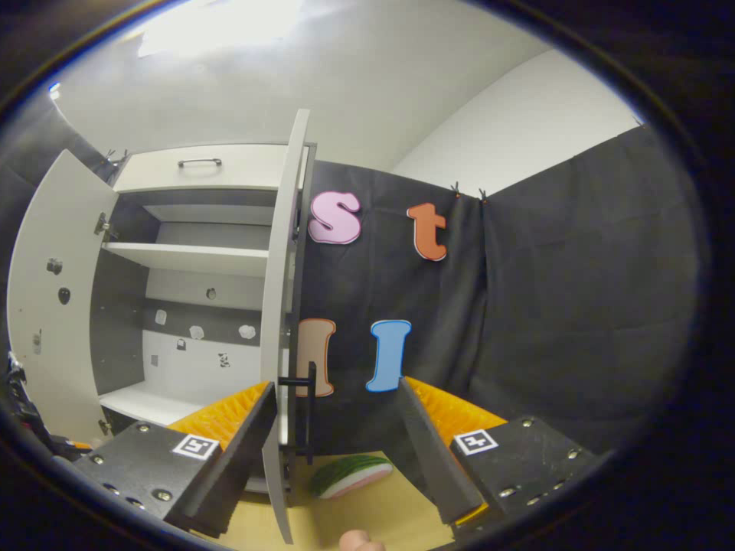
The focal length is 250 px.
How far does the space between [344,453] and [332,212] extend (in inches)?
42.27

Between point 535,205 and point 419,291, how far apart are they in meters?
0.591

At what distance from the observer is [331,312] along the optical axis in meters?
0.798

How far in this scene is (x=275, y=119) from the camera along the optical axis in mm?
1348

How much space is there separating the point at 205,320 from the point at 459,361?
0.963 m

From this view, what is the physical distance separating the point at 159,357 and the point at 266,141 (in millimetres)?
796

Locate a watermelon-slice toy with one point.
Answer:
(351, 474)

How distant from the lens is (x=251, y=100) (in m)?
1.104

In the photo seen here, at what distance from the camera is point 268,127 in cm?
142.6

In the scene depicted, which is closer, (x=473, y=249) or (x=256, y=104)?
(x=473, y=249)

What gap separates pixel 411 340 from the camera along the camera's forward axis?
0.874 metres

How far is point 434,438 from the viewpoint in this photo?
79 mm

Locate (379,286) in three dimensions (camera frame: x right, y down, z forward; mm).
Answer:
(42, 44, 854)

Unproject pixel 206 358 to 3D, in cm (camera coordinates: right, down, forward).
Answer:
(-50.3, 30.2, 61.6)

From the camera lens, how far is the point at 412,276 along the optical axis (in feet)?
2.934

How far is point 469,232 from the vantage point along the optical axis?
38.41 inches

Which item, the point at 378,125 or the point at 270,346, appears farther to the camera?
the point at 378,125

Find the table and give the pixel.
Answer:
(370, 509)

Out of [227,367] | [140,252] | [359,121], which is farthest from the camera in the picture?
[359,121]

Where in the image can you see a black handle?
[309, 409]
